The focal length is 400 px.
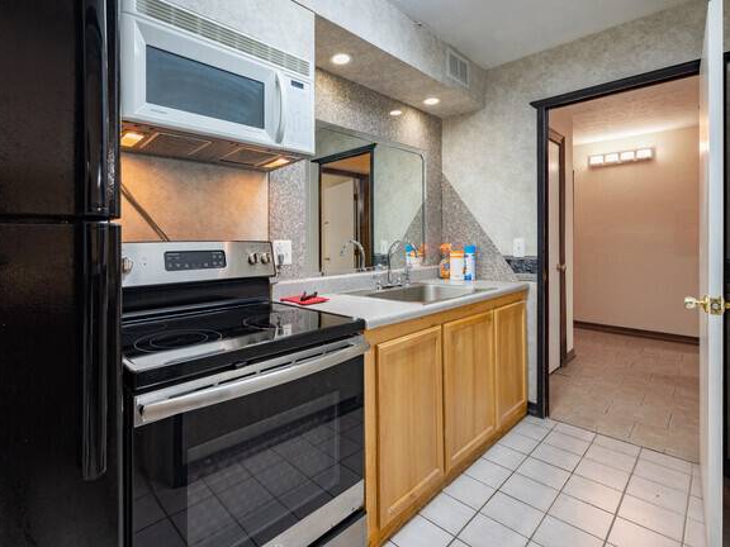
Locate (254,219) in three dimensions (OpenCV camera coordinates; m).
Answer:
(-0.52, -0.25, 1.86)

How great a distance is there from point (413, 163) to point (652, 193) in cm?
358

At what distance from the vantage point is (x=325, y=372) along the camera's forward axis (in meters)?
1.27

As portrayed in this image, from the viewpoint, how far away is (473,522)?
1676mm

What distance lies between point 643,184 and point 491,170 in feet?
10.4

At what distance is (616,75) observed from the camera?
2.29m

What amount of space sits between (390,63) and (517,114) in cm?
105

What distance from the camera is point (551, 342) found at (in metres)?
3.40

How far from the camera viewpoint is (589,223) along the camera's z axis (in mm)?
5269

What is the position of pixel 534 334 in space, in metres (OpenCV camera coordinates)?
(1.12, 0.41, 2.64)

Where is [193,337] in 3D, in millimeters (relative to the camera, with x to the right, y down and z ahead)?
(-503, 187, 1168)

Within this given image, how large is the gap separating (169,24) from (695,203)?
17.6 ft

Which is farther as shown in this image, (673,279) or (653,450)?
(673,279)

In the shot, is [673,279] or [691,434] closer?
[691,434]

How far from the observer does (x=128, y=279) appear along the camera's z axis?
1.35 metres

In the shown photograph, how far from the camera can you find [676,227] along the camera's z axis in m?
4.57

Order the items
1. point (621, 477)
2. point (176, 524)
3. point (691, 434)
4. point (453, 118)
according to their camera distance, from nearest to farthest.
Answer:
point (176, 524) < point (621, 477) < point (691, 434) < point (453, 118)

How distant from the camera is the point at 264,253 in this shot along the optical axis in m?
1.75

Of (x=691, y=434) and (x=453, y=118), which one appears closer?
(x=691, y=434)

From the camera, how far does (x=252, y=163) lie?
175cm

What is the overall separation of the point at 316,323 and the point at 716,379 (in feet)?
4.59

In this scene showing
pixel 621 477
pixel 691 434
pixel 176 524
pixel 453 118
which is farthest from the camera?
pixel 453 118

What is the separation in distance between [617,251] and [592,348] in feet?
4.86
